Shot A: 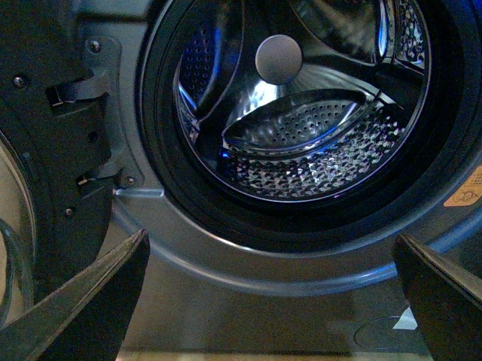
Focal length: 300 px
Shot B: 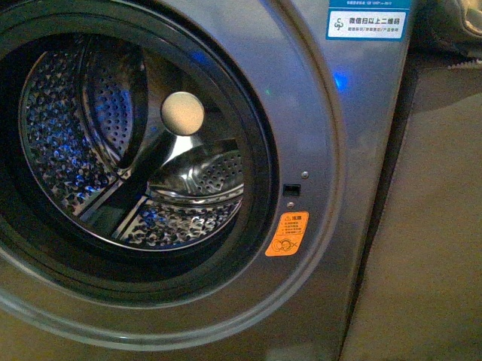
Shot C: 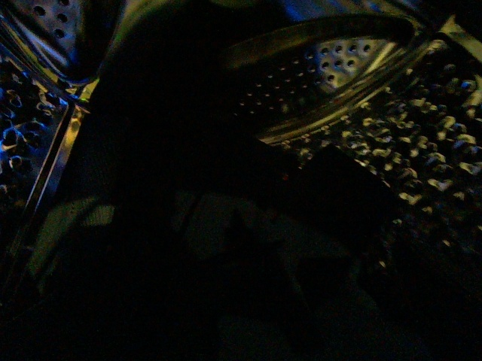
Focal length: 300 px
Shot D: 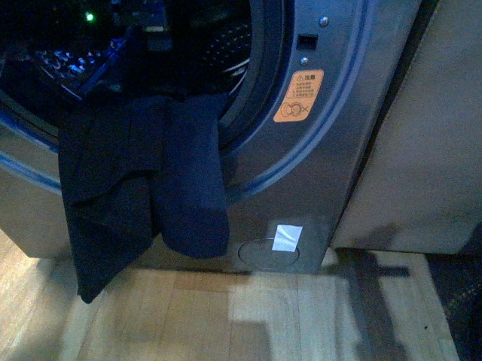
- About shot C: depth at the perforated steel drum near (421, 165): 31.4 cm
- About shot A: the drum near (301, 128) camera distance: 77.4 cm
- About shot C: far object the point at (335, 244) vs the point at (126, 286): The point at (335, 244)
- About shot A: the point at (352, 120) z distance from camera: 75.9 cm
